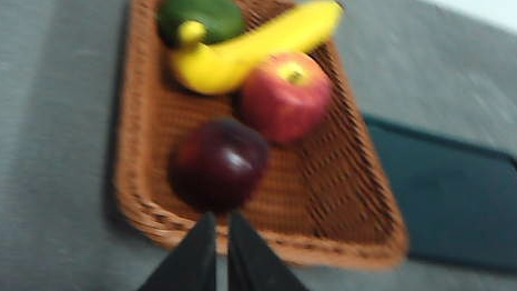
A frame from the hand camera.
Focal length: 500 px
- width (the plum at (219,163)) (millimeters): 61
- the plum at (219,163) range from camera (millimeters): 318
